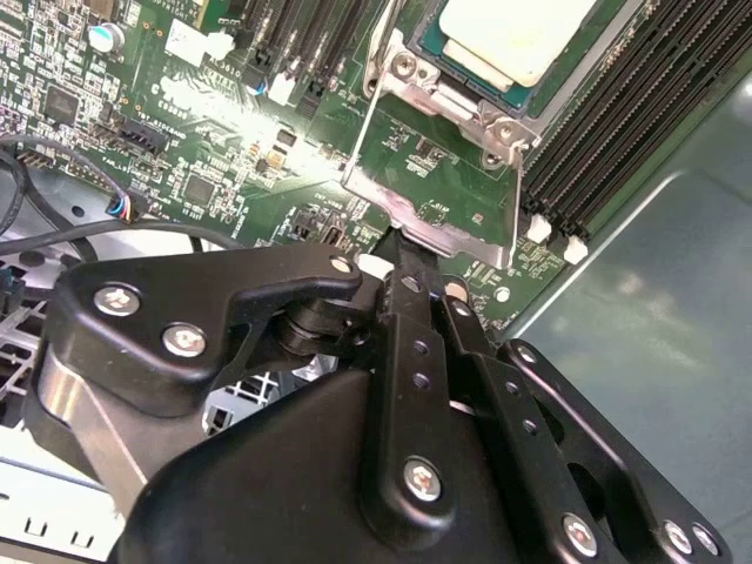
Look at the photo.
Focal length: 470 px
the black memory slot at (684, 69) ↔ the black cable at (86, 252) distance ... 9.9 inches
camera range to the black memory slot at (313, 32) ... 6.4 inches
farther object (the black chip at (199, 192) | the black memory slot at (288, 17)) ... the black chip
